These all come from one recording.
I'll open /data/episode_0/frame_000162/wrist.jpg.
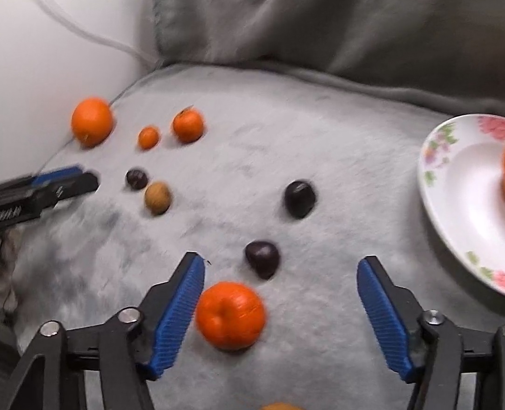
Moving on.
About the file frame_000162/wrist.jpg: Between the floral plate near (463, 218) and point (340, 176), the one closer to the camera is the floral plate near (463, 218).
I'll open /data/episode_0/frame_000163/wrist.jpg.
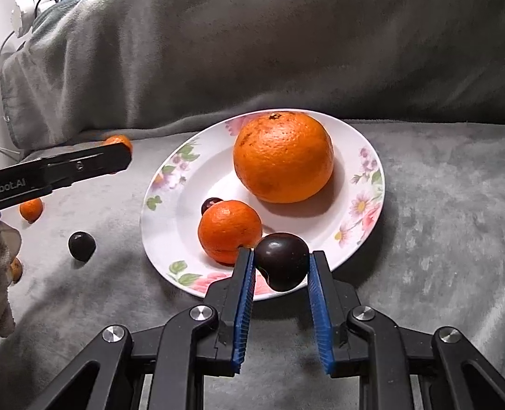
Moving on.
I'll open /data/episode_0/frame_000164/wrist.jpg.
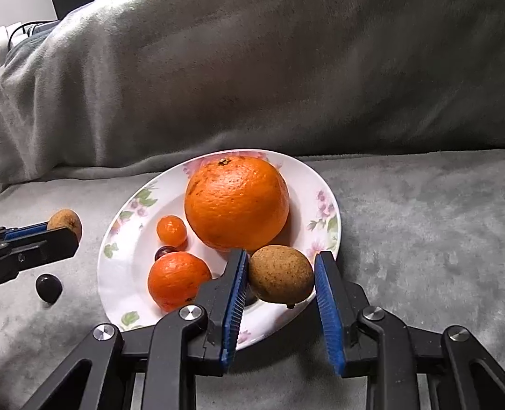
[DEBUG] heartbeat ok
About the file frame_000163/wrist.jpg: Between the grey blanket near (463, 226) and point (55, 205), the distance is 16.9 inches.
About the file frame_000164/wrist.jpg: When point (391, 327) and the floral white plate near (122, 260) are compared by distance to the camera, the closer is point (391, 327).
